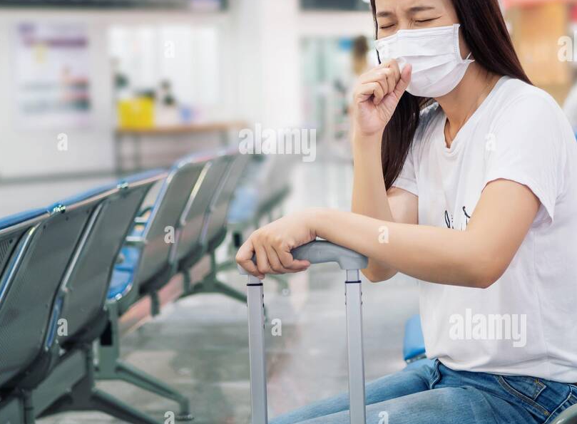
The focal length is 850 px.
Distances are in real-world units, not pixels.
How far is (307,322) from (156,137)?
394 inches

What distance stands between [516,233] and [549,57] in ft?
48.8

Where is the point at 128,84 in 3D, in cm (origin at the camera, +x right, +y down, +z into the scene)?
(-257, -204, 1356)

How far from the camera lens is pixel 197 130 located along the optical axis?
13.5 m

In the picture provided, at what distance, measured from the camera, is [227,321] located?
175 inches

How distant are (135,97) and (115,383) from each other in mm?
10618

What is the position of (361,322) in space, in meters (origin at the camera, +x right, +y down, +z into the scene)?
(0.10, 0.15, 1.20)

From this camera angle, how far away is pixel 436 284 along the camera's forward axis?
4.81ft

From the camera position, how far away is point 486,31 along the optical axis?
1400 mm

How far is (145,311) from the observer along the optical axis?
135 inches

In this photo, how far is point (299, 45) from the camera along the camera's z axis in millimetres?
14025

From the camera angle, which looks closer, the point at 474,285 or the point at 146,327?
the point at 474,285

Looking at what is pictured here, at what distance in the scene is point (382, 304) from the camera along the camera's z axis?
463cm

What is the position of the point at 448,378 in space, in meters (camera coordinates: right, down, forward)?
(0.26, 0.27, 1.41)

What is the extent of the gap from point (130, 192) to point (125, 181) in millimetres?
36

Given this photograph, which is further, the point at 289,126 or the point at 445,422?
the point at 289,126

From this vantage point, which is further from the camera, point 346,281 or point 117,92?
point 117,92

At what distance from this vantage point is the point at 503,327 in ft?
4.34

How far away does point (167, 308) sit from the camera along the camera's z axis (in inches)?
185

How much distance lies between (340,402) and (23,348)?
1072 millimetres

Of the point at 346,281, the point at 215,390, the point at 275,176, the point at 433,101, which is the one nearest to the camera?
the point at 346,281

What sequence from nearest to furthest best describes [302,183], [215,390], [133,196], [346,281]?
[346,281]
[133,196]
[215,390]
[302,183]

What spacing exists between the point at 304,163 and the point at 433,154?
40.1 ft
